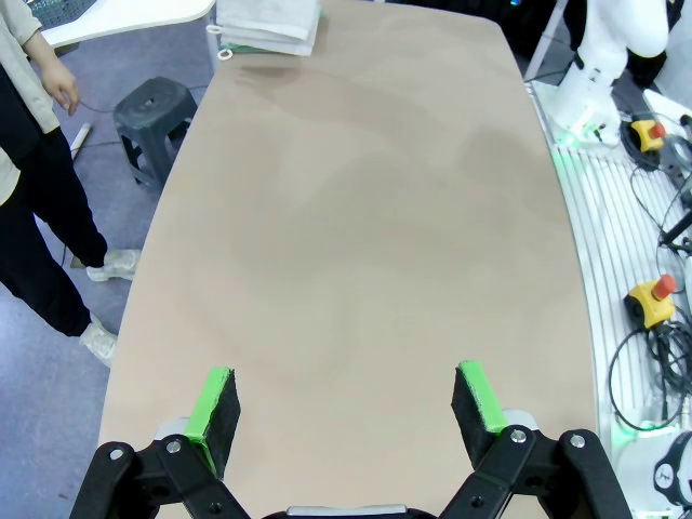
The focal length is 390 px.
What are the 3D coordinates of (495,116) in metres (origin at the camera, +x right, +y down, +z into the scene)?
(0.264, -0.261, 0.613)

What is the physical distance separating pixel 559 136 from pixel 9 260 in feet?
4.52

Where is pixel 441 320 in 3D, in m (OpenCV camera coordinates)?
(0.114, 0.063, 0.446)

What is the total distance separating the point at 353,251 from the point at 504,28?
269.8 centimetres

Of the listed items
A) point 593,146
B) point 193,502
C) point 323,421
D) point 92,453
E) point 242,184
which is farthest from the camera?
point 92,453

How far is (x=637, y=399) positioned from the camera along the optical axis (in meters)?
0.53

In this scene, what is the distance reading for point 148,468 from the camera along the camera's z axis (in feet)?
0.28

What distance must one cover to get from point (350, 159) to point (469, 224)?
191 mm

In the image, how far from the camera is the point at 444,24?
75.3cm

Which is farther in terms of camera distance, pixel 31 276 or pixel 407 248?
pixel 31 276

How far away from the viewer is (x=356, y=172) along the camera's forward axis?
1.767ft

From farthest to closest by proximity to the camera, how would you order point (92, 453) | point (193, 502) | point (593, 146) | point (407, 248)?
point (92, 453), point (593, 146), point (407, 248), point (193, 502)

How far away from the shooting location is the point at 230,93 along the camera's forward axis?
0.61m

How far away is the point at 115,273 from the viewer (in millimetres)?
1363

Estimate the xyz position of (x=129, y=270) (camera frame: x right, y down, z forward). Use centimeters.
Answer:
(-82.4, 1.6, 135.6)

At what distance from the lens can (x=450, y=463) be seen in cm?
37.4

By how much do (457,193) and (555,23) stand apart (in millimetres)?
1755

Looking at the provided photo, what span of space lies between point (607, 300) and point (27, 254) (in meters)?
1.33

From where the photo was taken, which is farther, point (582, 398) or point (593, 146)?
point (593, 146)

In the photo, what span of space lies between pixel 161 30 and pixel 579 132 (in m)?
2.78

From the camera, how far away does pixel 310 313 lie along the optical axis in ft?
1.46

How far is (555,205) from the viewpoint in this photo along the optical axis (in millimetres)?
531

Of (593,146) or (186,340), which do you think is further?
(593,146)
